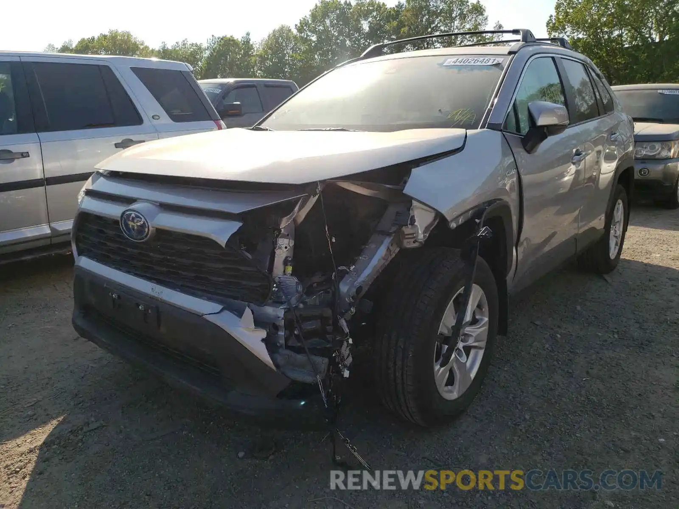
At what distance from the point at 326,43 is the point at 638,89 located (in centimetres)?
6894

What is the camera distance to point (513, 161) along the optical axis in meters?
2.85

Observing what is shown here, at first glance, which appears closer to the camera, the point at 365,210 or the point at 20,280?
the point at 365,210

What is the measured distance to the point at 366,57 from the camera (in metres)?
4.10

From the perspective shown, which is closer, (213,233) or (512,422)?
(213,233)

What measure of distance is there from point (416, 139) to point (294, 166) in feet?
2.23

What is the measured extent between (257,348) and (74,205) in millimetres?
3289

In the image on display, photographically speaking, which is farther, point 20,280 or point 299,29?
point 299,29

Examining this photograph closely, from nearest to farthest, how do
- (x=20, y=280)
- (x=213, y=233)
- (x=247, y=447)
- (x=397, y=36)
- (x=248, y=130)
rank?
(x=213, y=233), (x=247, y=447), (x=248, y=130), (x=20, y=280), (x=397, y=36)

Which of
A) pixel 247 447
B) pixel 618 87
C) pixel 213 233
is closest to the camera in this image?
pixel 213 233

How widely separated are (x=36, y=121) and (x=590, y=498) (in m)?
4.61

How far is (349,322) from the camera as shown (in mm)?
2227

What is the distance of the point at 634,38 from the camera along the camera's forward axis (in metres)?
26.3

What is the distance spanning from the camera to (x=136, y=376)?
3.08 meters

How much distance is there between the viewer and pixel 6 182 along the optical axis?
4.12 metres

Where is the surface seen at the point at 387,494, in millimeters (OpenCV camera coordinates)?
(201, 1004, 2250)

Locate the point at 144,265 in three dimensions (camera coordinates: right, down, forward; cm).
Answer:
(-87, 5, 239)

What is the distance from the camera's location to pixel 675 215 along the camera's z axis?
730cm

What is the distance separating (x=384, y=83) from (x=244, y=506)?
98.7 inches

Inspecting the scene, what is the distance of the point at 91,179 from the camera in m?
2.73

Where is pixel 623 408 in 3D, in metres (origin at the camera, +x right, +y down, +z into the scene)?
(1.49, 0.81, 2.82)

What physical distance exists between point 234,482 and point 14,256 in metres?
3.08

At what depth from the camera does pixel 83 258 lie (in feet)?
8.70
